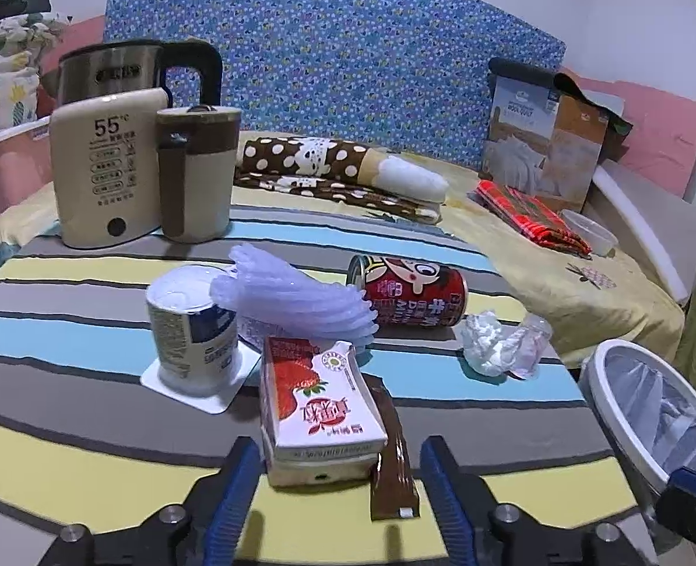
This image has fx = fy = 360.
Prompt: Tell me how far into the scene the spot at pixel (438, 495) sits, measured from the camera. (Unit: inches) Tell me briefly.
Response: Looks like 3.3 inches.

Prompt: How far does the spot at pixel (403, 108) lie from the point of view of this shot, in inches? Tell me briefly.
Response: It's about 53.1 inches away.

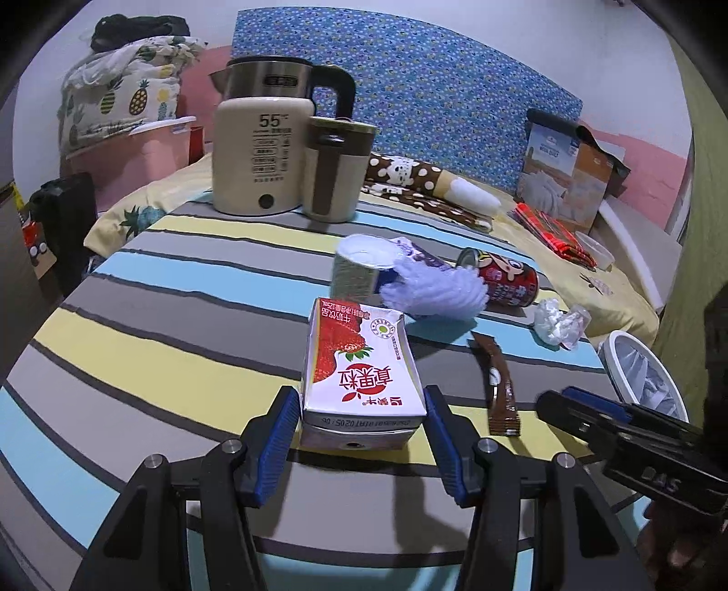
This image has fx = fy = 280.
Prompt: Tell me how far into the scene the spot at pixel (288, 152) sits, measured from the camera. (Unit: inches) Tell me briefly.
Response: Looks like 11.5 inches.

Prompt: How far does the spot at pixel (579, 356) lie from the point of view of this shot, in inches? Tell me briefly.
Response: It's about 9.5 inches away.

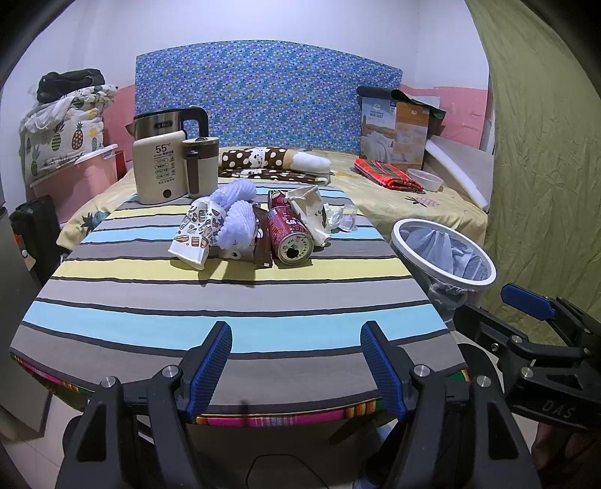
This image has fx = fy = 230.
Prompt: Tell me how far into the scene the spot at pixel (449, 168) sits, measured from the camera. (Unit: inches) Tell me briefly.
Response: Looks like 43.5 inches.

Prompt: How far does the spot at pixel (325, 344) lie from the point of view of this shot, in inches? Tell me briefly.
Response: It's about 8.2 inches away.

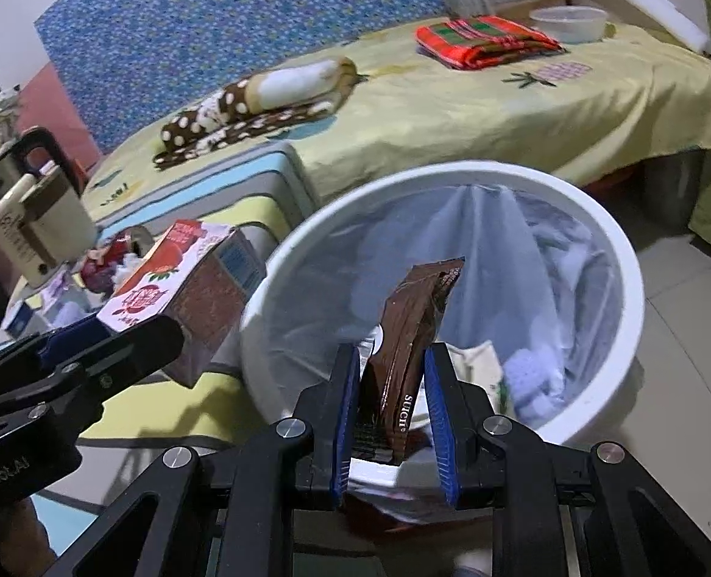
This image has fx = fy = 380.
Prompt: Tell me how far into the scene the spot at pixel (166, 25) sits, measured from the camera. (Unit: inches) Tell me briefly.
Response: Looks like 41.9 inches.

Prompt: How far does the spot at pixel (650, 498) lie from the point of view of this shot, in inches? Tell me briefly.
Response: It's about 1.8 inches away.

